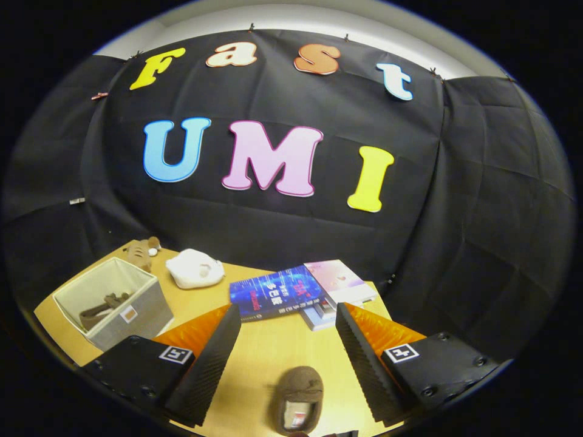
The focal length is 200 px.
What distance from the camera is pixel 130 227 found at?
31.11 inches

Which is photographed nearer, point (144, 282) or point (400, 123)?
point (144, 282)

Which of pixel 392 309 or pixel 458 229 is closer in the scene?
pixel 458 229

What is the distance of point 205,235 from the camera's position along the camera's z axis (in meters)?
0.802

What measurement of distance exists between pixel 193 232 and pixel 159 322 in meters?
0.518

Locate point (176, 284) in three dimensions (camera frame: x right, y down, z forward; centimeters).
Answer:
(-39.1, 25.4, 55.9)

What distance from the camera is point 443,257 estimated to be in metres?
0.714

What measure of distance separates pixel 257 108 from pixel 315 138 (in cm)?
26.6

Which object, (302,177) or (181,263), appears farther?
(302,177)

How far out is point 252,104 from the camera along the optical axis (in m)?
0.641

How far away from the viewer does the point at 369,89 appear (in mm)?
630

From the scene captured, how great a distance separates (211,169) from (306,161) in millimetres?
371

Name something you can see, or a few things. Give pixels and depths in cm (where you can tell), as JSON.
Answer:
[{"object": "worktop", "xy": [268, 359], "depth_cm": 35.1}, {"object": "brown shoe", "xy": [299, 399]}, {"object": "open storage box", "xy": [110, 303]}]

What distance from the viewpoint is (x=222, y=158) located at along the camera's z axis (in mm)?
703

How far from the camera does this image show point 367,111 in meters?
0.668

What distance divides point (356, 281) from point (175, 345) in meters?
0.606

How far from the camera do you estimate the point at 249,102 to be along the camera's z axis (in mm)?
637

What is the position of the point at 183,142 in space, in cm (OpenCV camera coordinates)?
(-43.4, -35.6, 66.8)
